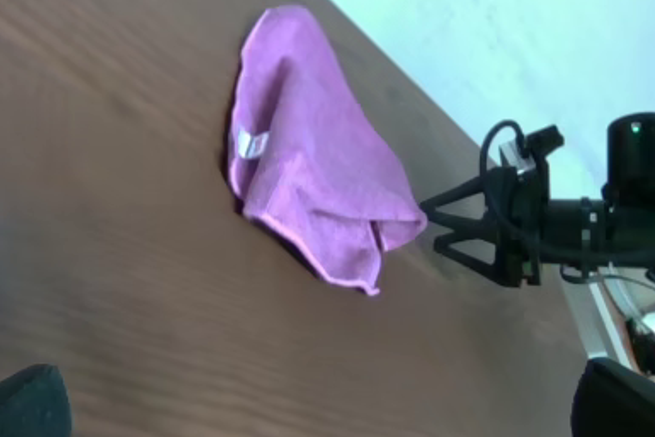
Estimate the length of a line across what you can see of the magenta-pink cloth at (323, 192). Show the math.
True span: about 21.3 cm
Opposite edges: (241, 51), (375, 280)
Span in the image = sqrt((375 - 241)^2 + (280 - 51)^2) = 265 px
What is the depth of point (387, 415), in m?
0.400
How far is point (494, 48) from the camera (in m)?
0.829
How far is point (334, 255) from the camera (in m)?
0.413
